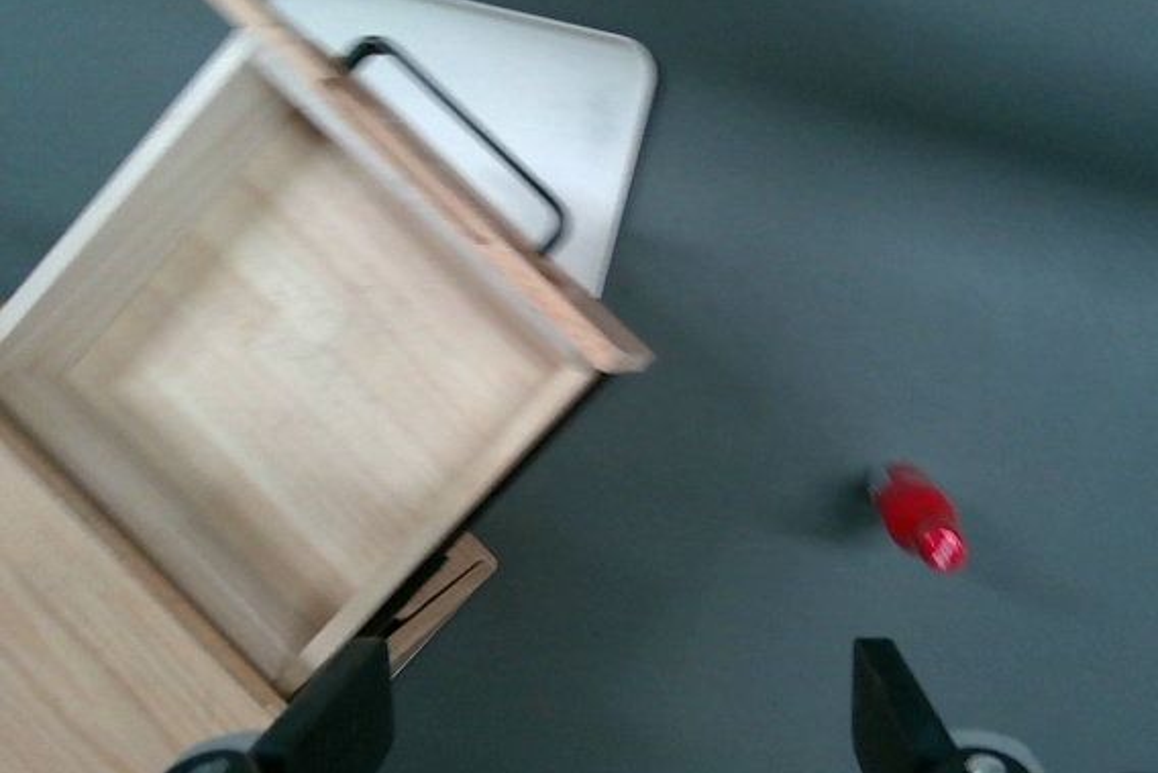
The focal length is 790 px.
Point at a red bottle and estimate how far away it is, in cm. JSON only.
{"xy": [922, 521], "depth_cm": 54.0}
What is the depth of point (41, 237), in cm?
76.6
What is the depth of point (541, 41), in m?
0.69
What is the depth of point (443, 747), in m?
0.76
